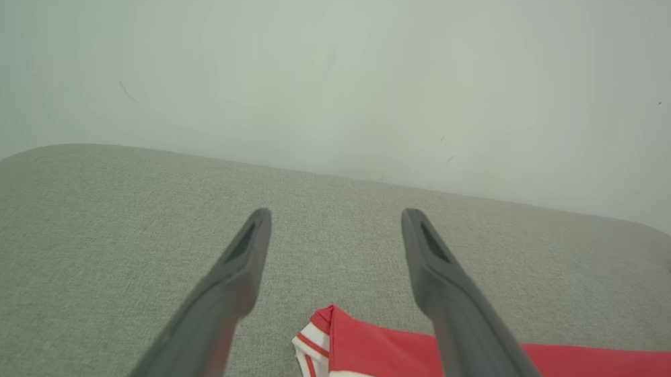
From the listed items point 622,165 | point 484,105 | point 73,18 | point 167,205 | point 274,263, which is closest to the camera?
point 274,263

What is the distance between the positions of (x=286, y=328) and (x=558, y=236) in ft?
1.26

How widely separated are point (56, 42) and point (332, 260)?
52.9 centimetres

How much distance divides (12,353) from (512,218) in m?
0.50

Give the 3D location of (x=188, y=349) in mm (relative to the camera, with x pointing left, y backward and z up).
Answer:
(28, -62, -31)

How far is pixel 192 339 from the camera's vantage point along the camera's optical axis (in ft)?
0.21

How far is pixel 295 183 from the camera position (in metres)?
0.40

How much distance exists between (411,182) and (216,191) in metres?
0.40

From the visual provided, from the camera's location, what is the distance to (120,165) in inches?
14.23

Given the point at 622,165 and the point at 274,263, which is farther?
the point at 622,165

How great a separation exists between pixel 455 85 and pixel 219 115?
39.8 centimetres

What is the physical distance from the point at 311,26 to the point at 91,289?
1.413 feet

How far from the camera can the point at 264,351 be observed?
20.9cm

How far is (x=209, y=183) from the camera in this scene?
36.1 centimetres

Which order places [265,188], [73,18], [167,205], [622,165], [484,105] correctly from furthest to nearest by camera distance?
[622,165]
[484,105]
[73,18]
[265,188]
[167,205]

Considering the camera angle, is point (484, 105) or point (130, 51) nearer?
point (130, 51)

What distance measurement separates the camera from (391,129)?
581mm

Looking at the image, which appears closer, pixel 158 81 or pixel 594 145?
pixel 158 81

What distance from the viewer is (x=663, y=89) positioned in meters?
0.58

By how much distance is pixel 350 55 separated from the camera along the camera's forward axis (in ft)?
1.68

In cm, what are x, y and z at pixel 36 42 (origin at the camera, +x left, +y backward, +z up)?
(44.6, -46.2, 21.8)

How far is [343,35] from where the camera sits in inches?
19.51

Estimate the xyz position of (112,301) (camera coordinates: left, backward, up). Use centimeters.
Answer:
(15.1, -21.7, -7.6)
